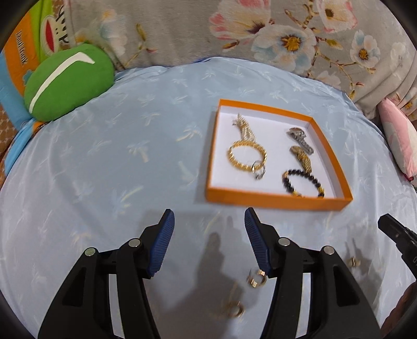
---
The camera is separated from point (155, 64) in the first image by 45 cm.
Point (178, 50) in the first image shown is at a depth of 41 cm.
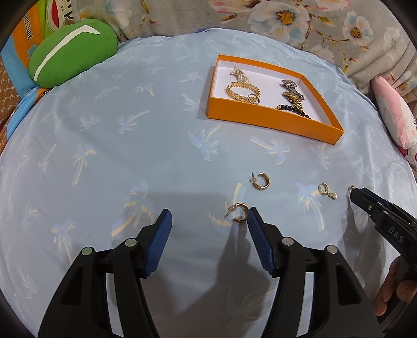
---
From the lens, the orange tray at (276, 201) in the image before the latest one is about 17 cm away.
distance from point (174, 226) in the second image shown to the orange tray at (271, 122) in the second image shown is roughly 16 cm
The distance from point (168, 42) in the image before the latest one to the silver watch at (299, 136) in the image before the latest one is 47 cm.
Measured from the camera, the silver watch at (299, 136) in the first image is 26 cm away.
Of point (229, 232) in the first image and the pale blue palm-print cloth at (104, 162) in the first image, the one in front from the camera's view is point (229, 232) in the first image.
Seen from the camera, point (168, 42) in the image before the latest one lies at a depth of 38 cm.
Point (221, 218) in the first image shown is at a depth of 17 cm.
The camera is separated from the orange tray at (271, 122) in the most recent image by 19 cm.
